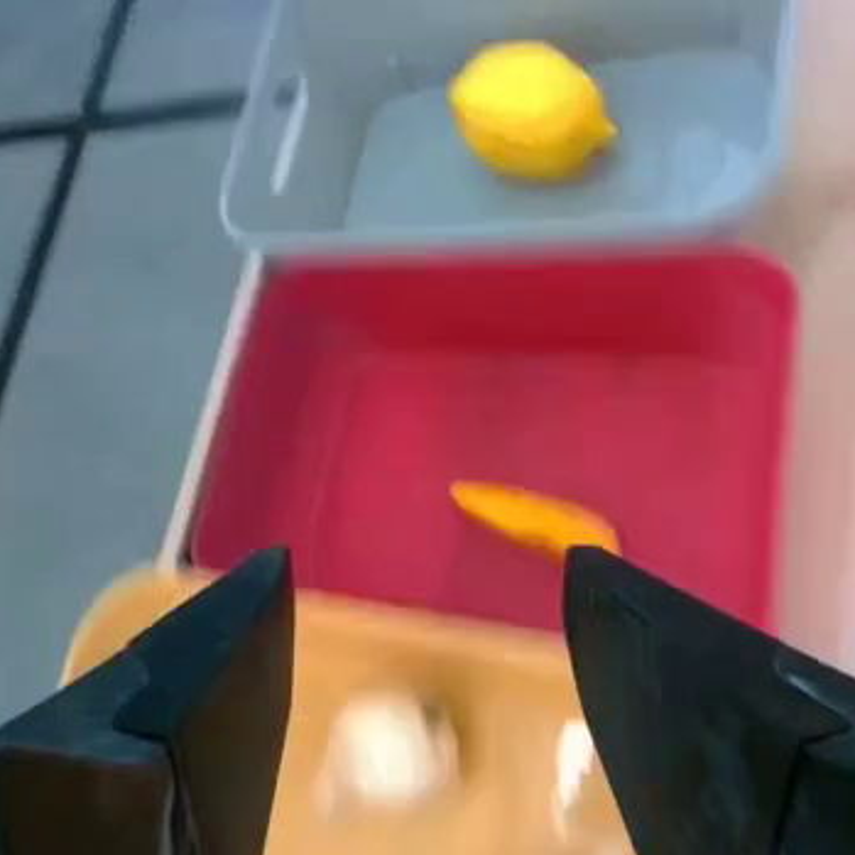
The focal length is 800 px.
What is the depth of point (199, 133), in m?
1.686
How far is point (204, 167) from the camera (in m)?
1.647
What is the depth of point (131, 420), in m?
1.526
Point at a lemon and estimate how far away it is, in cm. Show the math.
Position in the image: (535, 126)
Endpoints: (474, 56), (583, 166)
Apparent size = √((583 − 474)² + (166 − 56)²) = 155 px
True size ≈ 6.2 cm
Distance = focal length × true size ÷ apparent size = 800 × 6.2 ÷ 155 = 32.0 cm
